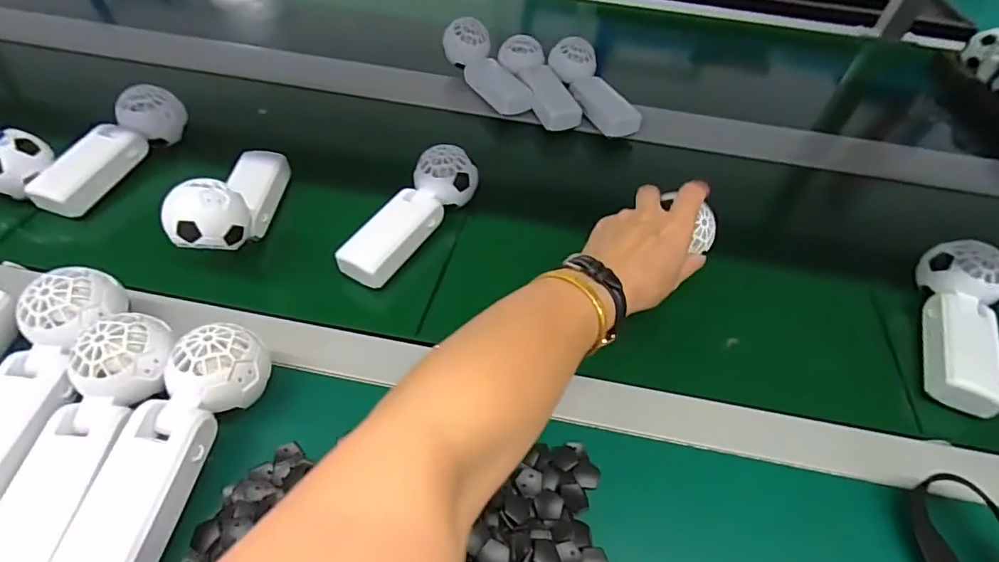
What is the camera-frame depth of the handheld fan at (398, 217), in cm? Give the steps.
Edges: (465, 152), (354, 280)
Actual span parallel to the image plane ≈ 15.9 cm
Apparent span = √((465 − 354)² + (280 − 152)²) = 169 px
Focal length ≈ 500 px
Distance = focal length × actual span / apparent span = 500 × 15.9 / 169 = 47.0 cm
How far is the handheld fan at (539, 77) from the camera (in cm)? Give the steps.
Edges: (509, 37), (572, 128)
Actual span parallel to the image plane ≈ 14.3 cm
Apparent span = √((572 − 509)² + (128 − 37)²) = 111 px
Distance = focal length × actual span / apparent span = 500 × 14.3 / 111 = 64.4 cm
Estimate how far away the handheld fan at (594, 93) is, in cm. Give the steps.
Edges: (561, 39), (630, 135)
Actual span parallel to the image plane ≈ 15.0 cm
Apparent span = √((630 − 561)² + (135 − 39)²) = 118 px
Distance = focal length × actual span / apparent span = 500 × 15.0 / 118 = 63.6 cm
